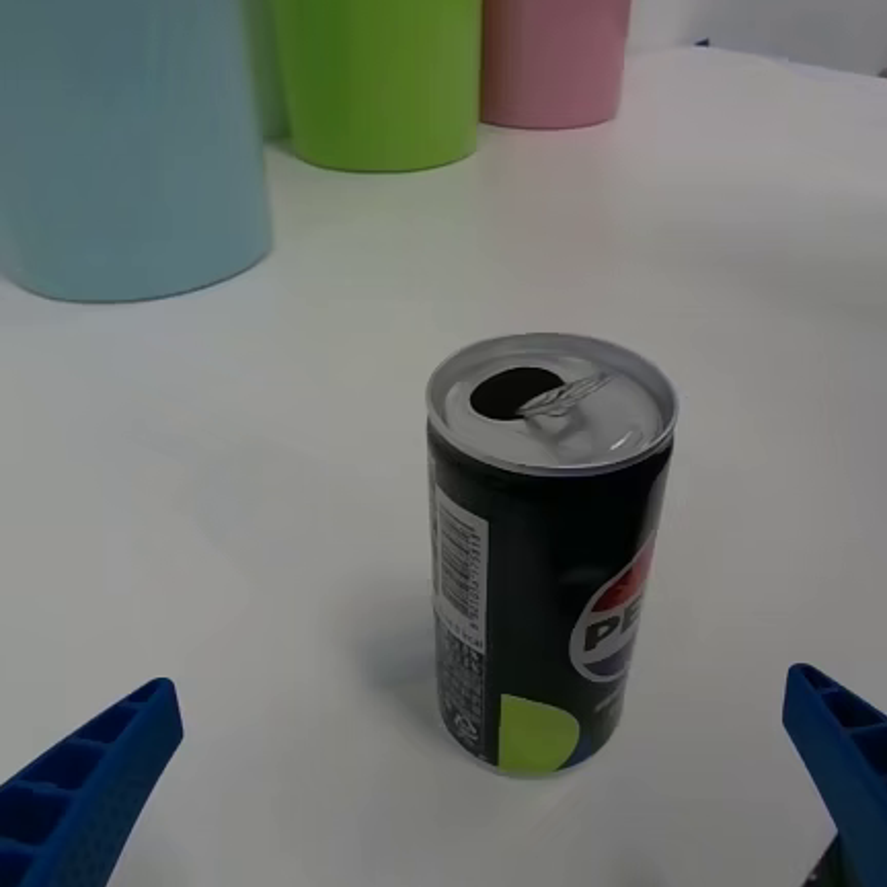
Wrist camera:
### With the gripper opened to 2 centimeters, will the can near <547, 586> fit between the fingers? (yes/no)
No.

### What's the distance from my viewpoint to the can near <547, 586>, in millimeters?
169 millimeters.

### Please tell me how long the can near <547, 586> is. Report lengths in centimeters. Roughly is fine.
11 centimeters.

